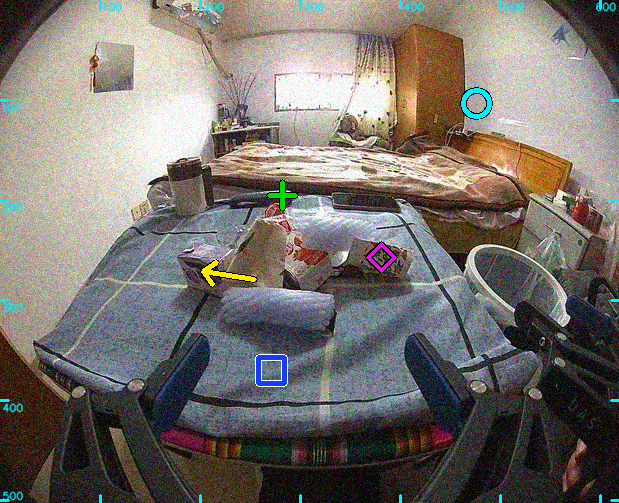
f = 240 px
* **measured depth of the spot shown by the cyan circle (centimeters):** 139
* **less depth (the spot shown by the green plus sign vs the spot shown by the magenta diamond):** spot shown by the magenta diamond
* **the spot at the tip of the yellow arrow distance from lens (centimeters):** 26
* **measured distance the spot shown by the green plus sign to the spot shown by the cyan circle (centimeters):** 231
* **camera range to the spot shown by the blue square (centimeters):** 18
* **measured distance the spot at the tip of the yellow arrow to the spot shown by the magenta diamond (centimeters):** 22
